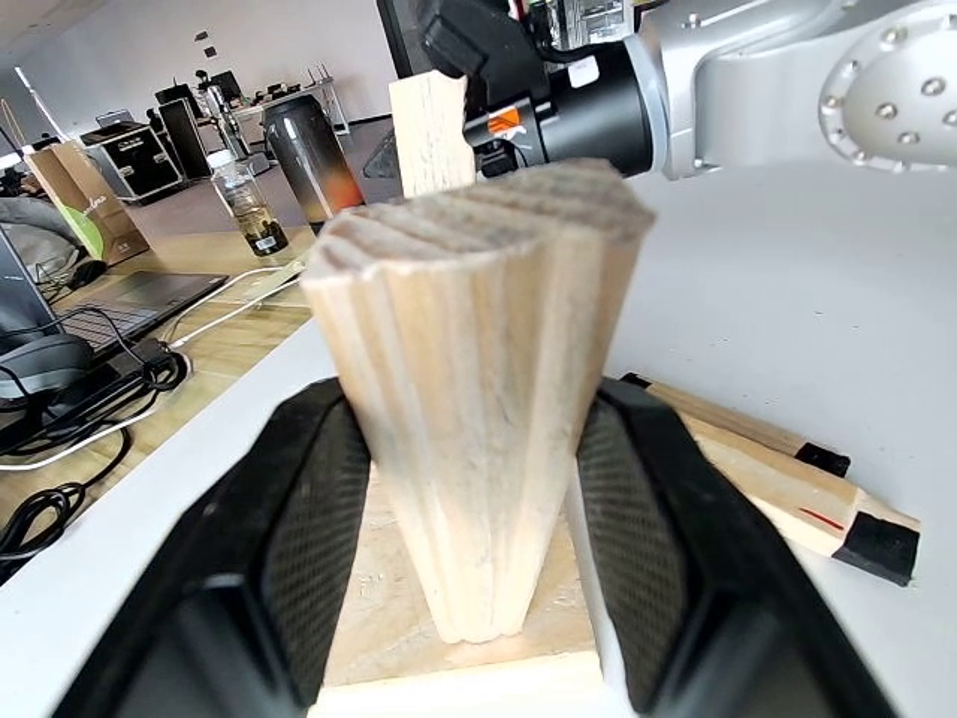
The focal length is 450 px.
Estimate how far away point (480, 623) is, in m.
0.13
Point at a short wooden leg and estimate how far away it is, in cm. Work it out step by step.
Position in the image: (479, 389)
Endpoints: (325, 337), (584, 420)
Size in the image = √((584 - 325)² + (420 - 337)²) = 272 px
Real size ≈ 4.7 cm
Distance from the camera = focal length · real size / size in the image = 450 · 4.7 / 272 = 7.8 cm
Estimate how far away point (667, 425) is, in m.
0.07
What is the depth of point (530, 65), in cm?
18.4
